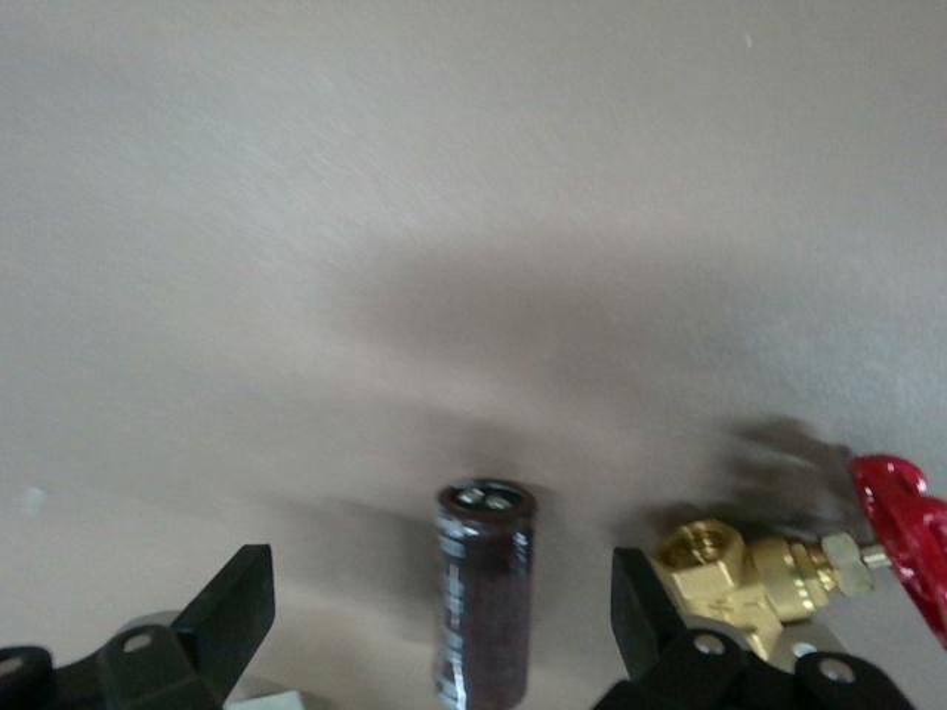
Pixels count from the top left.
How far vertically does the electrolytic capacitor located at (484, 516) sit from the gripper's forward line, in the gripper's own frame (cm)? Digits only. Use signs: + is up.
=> +2.0
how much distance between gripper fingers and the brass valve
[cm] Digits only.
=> 8.8
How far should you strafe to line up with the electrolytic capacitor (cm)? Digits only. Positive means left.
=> -1.2
